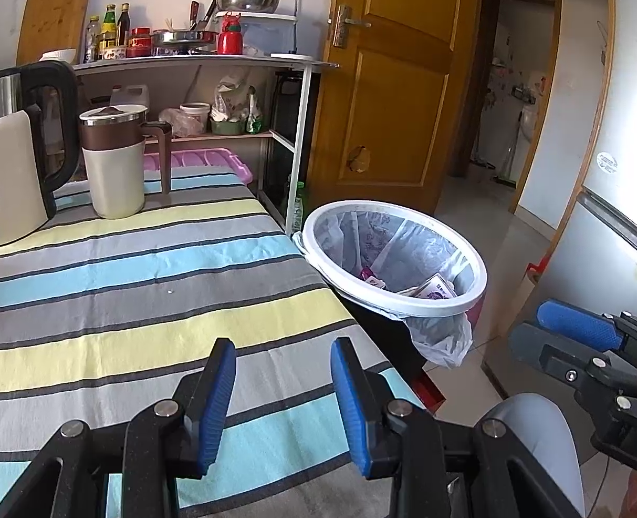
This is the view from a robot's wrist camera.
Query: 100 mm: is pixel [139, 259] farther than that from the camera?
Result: Yes.
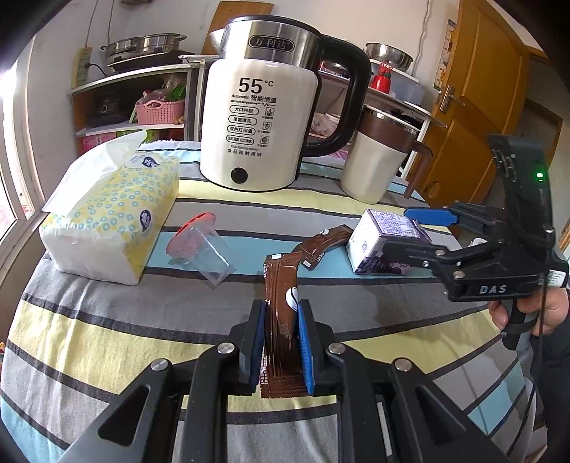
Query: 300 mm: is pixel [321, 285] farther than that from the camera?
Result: No.
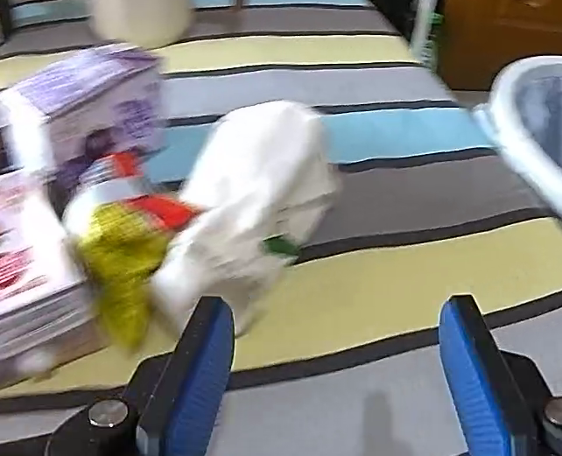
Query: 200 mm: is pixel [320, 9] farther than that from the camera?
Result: Yes.
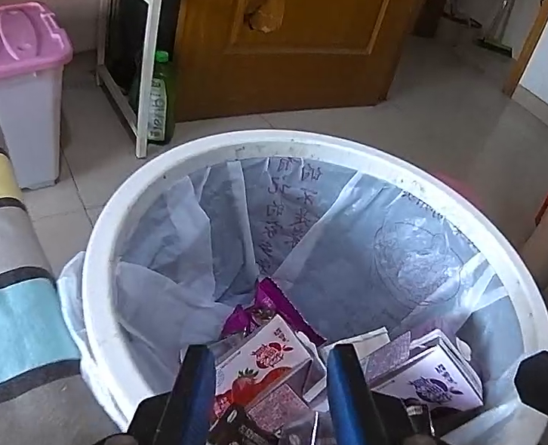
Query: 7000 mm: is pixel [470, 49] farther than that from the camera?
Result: No.
